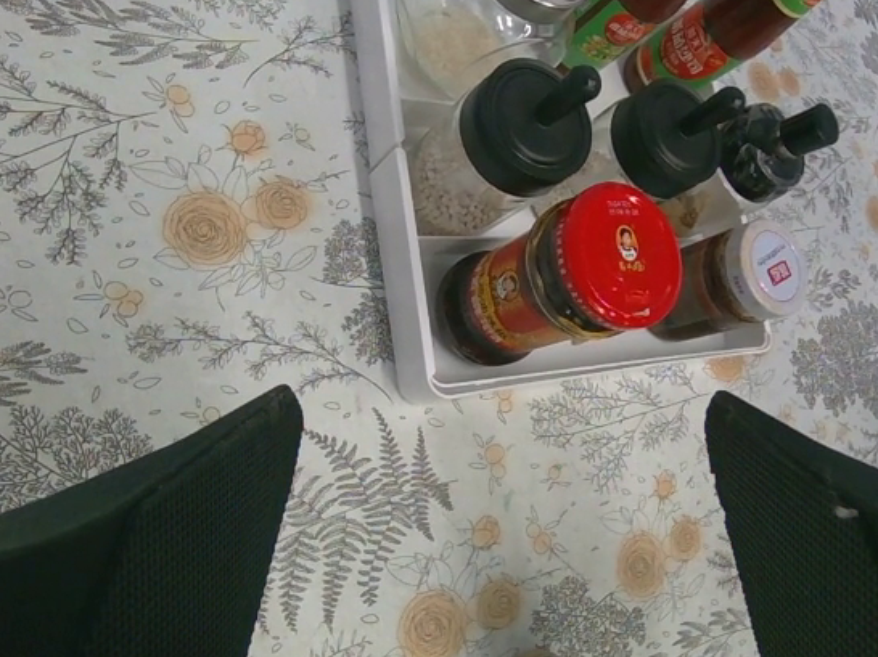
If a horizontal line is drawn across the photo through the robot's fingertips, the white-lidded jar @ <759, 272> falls above it.
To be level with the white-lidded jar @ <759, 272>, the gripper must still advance 7.8in.
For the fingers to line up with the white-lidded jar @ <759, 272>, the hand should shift 5.7in to the right.
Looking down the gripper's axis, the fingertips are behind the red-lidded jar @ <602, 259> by 4.8in.
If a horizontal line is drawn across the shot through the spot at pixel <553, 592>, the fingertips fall above it.
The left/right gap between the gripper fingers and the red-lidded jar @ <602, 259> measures 1.5in to the right.
